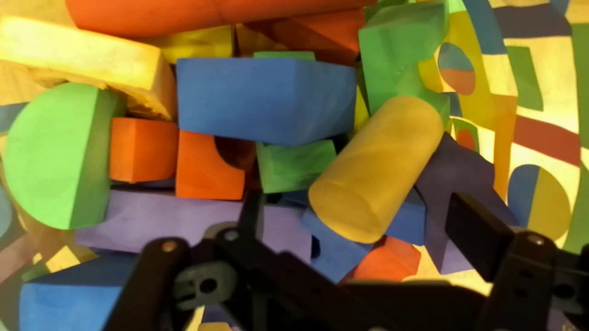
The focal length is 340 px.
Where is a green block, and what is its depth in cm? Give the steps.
Position in the image: (58, 143)
Edges: (47, 225), (73, 82)
Size in pixels = sqrt((73 - 47)**2 + (225 - 82)**2) = 145 px
Actual size ~ 7.6 cm
Depth = focal length * actual size / size in pixels = 340 * 7.6 / 145 = 17.8 cm
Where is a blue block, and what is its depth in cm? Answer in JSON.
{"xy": [279, 101], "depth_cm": 15.7}
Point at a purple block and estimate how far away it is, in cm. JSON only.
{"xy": [148, 215], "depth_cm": 21.0}
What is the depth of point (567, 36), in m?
0.119
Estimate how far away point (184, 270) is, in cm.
10.2
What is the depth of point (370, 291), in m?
0.090
